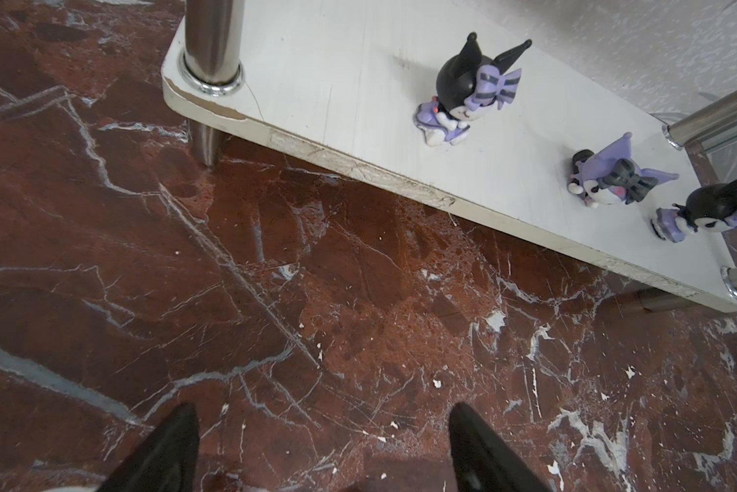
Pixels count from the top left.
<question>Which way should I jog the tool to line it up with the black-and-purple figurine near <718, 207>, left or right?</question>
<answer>right</answer>
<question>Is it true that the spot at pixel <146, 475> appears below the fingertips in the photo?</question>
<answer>yes</answer>
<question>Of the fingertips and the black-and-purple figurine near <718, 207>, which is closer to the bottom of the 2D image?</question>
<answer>the fingertips</answer>
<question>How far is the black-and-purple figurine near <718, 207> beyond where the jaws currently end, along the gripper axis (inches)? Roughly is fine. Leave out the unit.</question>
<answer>6</answer>
